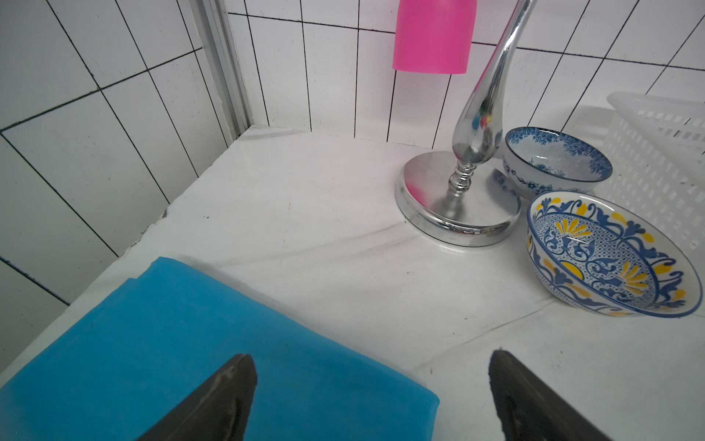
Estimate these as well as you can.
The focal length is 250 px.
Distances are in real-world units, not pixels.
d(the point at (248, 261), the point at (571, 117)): 18.3 in
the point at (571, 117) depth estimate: 14.2 in
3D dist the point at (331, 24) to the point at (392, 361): 14.7 in
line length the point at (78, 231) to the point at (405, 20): 14.4 in
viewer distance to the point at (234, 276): 8.5 in
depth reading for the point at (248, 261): 9.0 in
